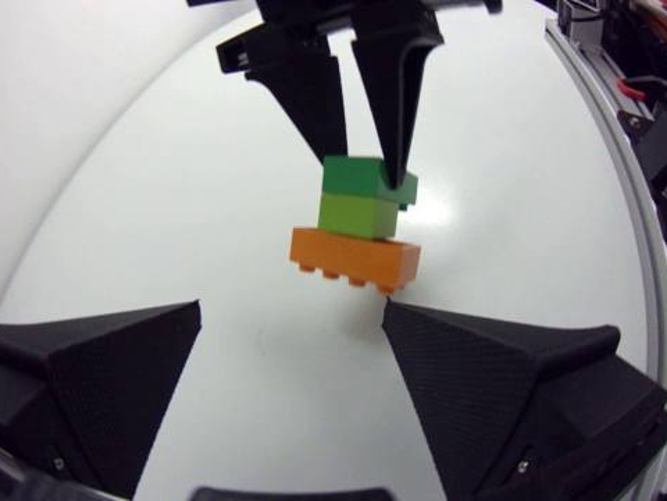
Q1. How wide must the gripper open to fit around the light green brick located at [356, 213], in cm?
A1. 1.9 cm

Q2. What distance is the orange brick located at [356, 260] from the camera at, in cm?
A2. 14.6 cm

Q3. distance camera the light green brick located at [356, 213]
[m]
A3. 0.147 m

